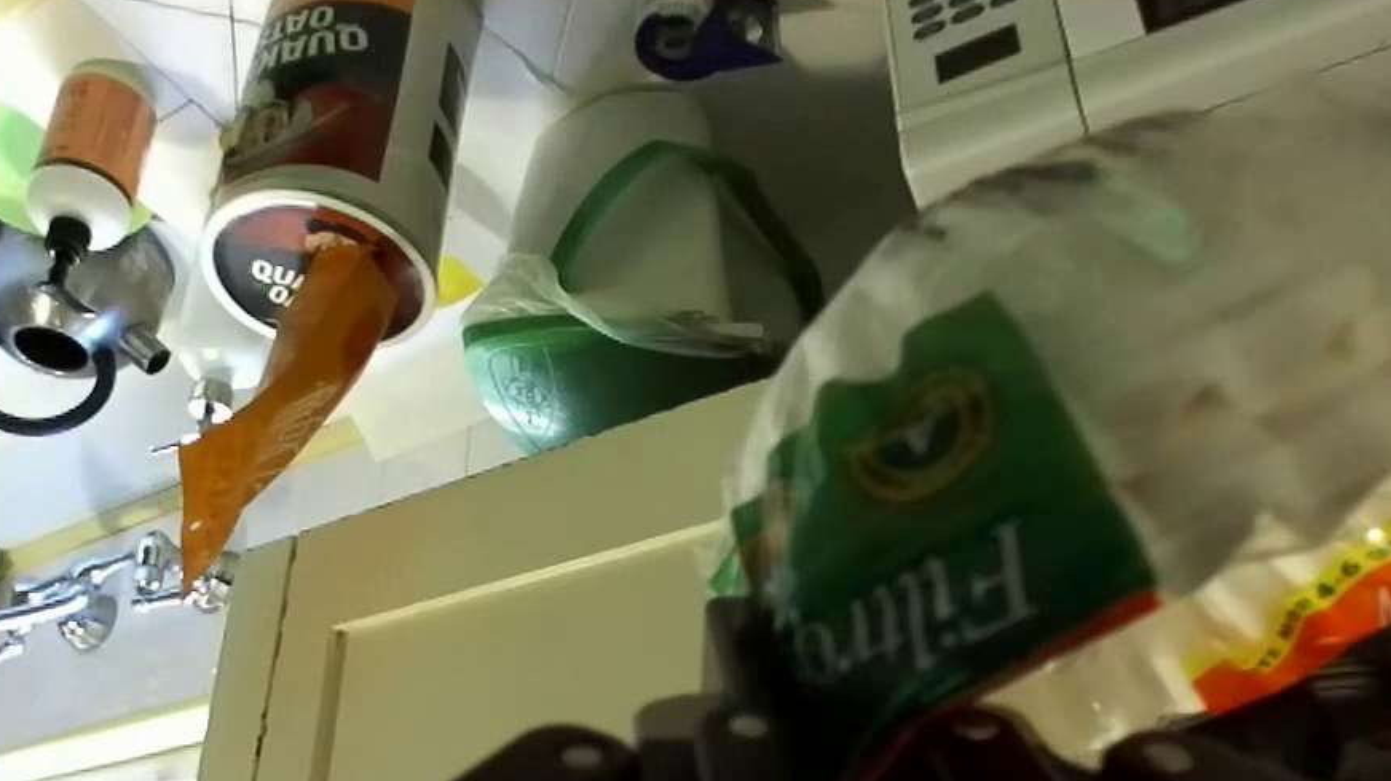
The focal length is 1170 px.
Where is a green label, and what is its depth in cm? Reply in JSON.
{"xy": [938, 547], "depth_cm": 12.5}
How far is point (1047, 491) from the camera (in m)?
0.12
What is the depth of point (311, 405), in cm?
61.1
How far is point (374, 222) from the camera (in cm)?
61.4
